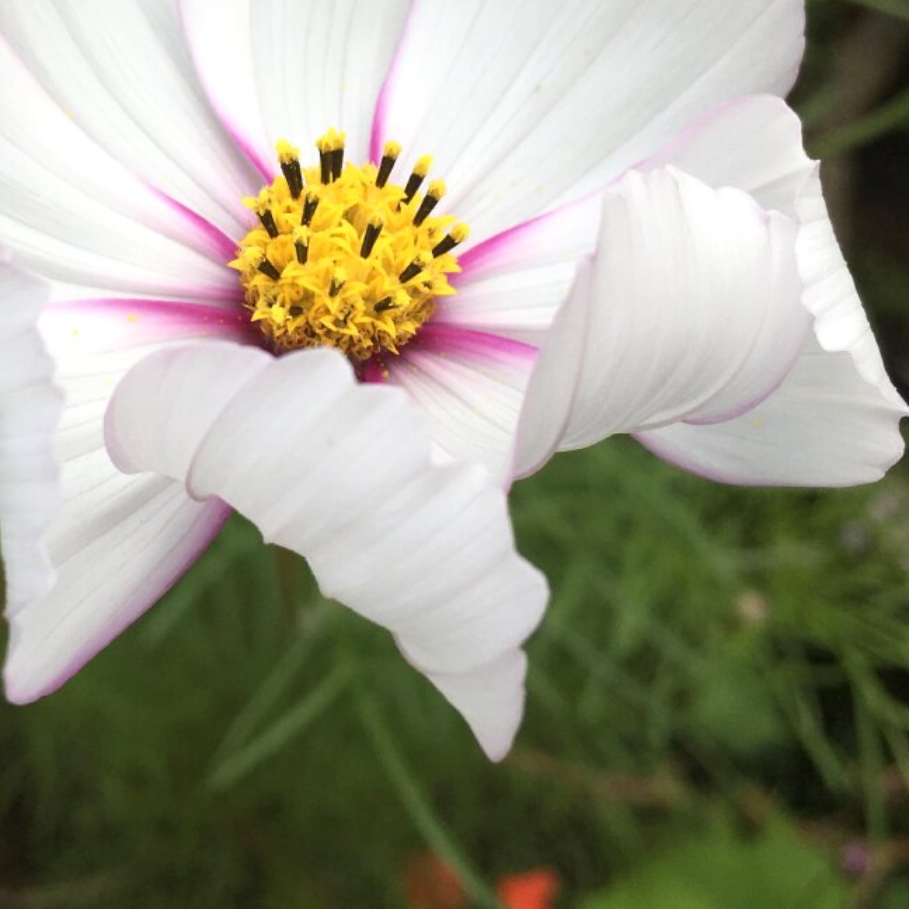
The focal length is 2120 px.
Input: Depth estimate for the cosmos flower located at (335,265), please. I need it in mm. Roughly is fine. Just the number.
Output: 147
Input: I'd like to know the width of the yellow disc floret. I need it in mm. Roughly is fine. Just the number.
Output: 15
